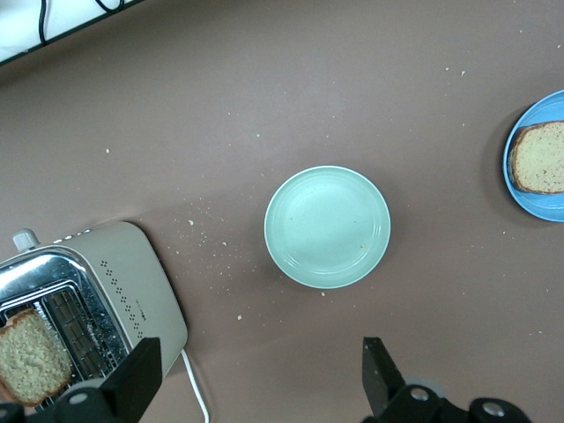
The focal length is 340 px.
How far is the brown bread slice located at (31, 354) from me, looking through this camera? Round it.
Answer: approximately 41 cm
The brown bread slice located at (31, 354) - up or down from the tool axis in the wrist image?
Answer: down
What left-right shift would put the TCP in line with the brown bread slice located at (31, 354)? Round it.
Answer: left: 29 cm
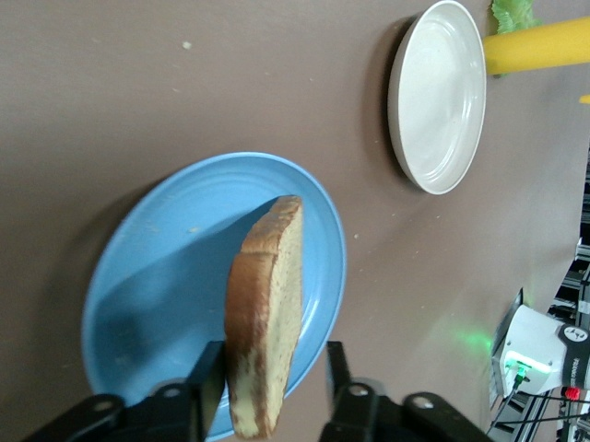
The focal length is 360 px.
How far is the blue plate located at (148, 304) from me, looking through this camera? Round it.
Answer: approximately 22 cm
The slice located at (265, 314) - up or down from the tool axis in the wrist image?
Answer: up
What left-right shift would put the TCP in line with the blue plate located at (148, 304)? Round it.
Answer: left: 8 cm
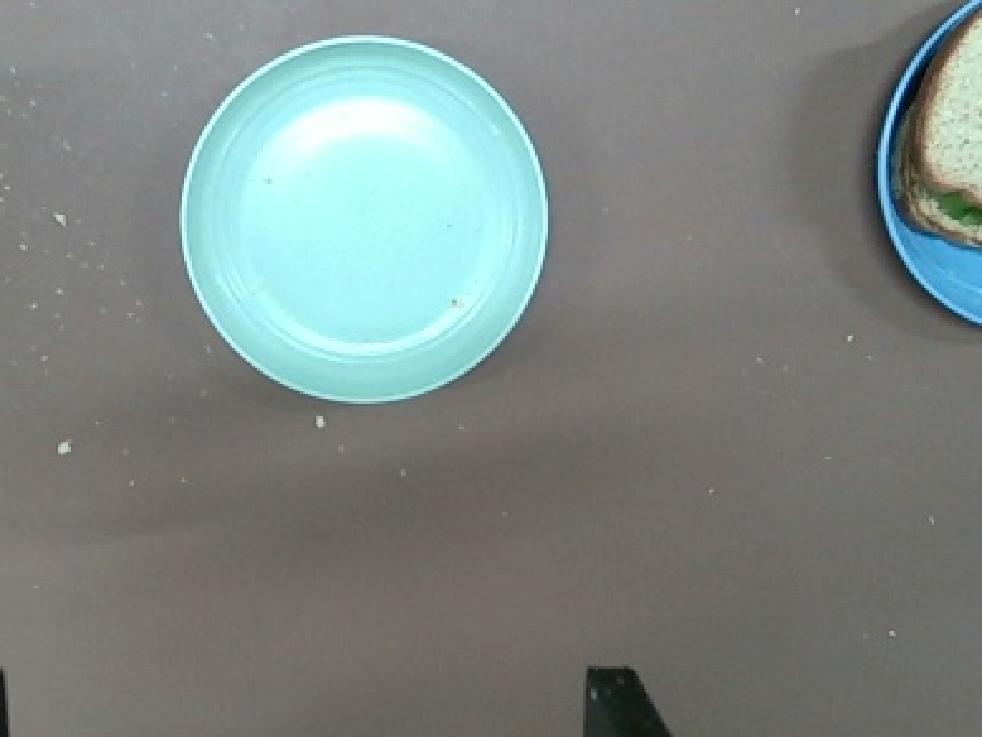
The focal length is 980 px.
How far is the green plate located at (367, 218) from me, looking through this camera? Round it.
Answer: approximately 55 cm
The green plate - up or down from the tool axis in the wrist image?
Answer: up
